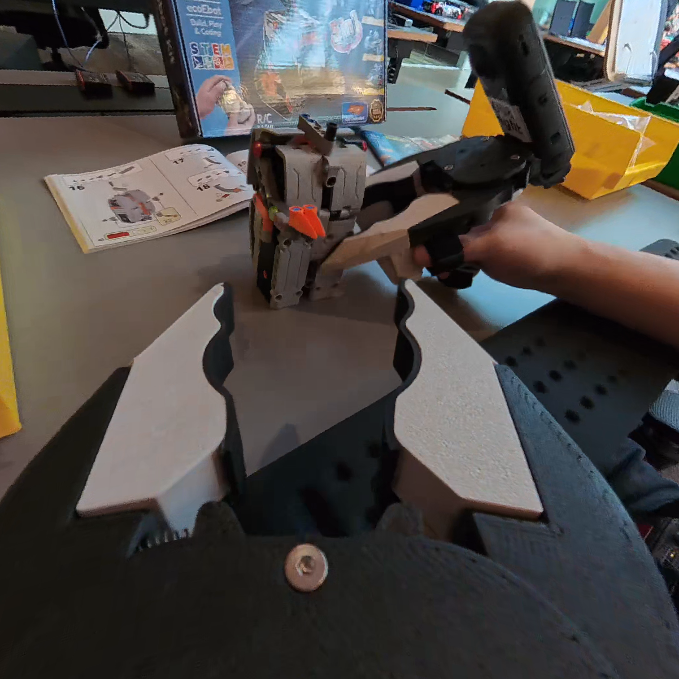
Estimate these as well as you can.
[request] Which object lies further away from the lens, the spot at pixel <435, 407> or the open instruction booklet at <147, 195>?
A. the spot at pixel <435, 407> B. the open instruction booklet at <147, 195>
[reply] B.
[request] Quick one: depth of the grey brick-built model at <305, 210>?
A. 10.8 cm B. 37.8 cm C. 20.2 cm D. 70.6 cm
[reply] C.
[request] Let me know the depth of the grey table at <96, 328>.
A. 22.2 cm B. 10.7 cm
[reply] A.
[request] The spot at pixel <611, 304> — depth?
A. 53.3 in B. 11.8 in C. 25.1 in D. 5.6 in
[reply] B.
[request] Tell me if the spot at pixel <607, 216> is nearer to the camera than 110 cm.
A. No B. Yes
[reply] B.
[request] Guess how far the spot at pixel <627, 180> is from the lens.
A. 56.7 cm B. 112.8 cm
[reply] A.
